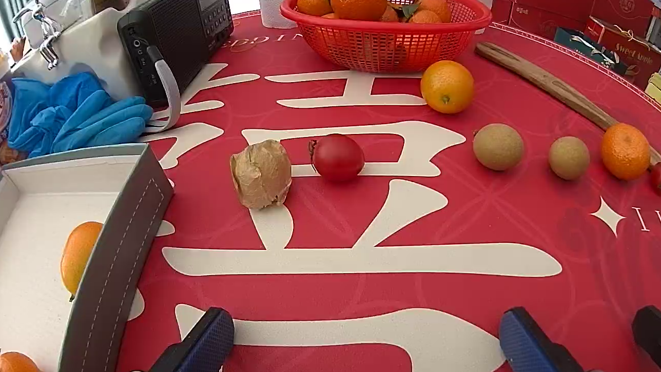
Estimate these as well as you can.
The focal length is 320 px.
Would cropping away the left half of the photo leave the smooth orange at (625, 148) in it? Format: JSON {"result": "yes"}
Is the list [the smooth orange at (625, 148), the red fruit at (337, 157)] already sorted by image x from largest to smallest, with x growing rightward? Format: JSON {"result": "yes"}
